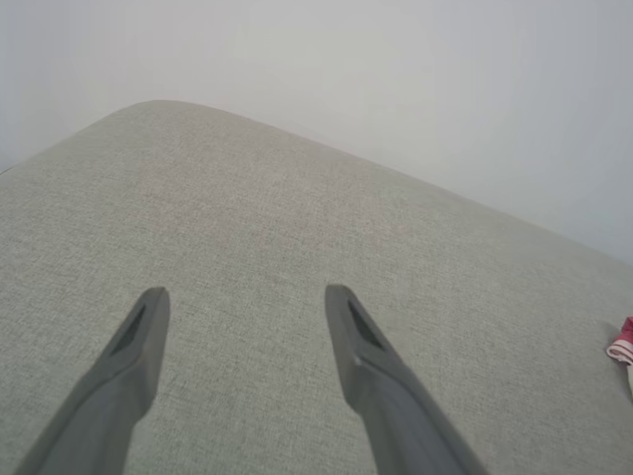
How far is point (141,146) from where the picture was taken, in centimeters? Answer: 34.7 centimeters
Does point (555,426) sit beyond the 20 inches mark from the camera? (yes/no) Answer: no
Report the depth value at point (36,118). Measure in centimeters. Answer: 68.2 centimeters
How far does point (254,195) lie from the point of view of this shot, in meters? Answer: 0.332 meters
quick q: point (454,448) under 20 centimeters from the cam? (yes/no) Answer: yes
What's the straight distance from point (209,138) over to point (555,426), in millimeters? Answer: 364 millimeters
